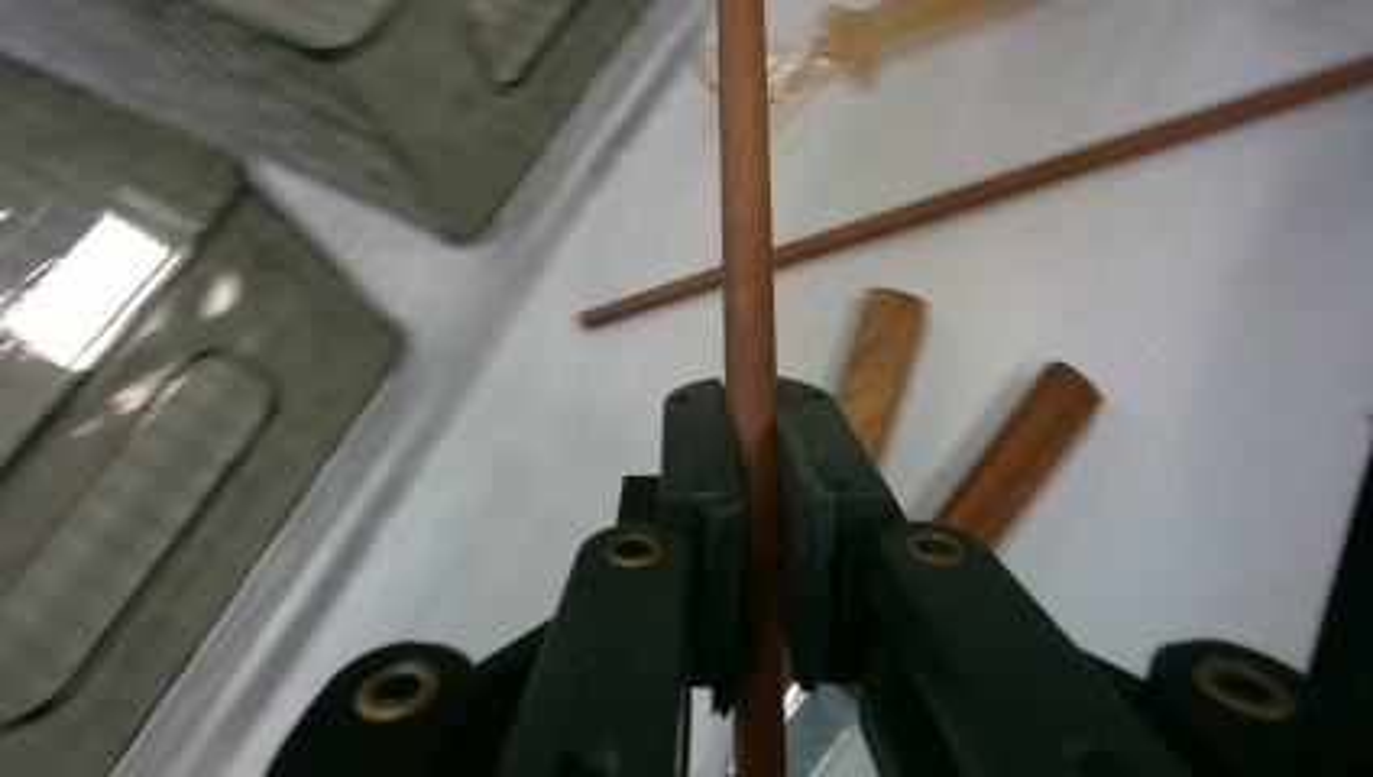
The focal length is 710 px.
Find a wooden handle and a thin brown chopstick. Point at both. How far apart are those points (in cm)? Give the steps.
Wooden handle: pixel (1037, 435), depth ≈ 17.1 cm
Thin brown chopstick: pixel (1118, 147), depth ≈ 21.0 cm
Difference across the image ≈ 9.5 cm
Depth difference = 21.0 - 17.1 = 3.9 cm
Distance = √(difference across the image² + depth difference²) = √(9.5² + 3.9²) = 10.3 cm
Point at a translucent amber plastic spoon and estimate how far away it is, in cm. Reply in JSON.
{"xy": [859, 33], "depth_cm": 22.4}
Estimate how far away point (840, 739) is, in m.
0.158
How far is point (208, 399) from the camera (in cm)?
15.1
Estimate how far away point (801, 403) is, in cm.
9.8
